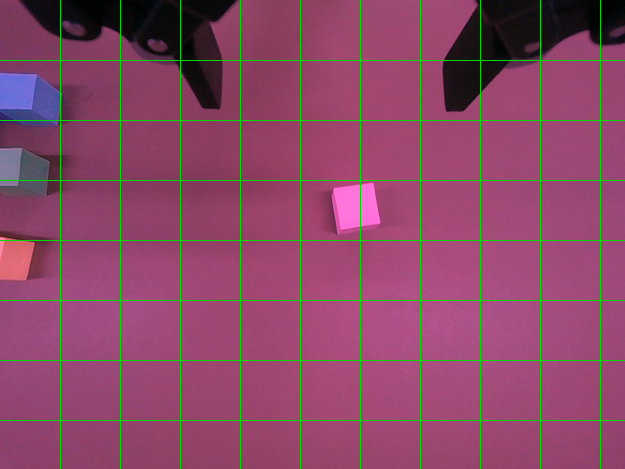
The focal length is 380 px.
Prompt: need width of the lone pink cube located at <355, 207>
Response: 6.4 centimeters.

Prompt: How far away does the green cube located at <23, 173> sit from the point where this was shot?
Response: 56.6 centimeters.

